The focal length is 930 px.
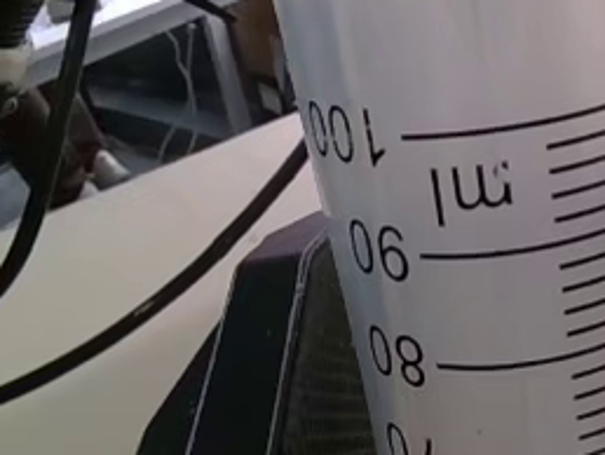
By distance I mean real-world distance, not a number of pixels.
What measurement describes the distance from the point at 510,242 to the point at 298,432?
0.022 metres

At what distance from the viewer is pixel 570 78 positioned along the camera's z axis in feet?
0.225

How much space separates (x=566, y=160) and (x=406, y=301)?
18 millimetres

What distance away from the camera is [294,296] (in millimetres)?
78

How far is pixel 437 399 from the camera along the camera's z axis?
0.080 m

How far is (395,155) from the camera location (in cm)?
7.3

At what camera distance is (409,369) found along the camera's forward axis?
80 millimetres

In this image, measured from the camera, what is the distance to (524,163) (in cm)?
7.0

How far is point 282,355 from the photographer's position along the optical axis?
0.072m

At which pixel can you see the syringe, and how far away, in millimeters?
[498, 174], 70 millimeters

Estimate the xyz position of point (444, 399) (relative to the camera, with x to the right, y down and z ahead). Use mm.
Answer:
(12, 15, 80)

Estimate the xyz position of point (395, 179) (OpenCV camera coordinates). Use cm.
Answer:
(0.7, -0.4, 7.4)

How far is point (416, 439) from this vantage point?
0.084 m

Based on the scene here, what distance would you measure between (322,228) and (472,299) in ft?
0.060
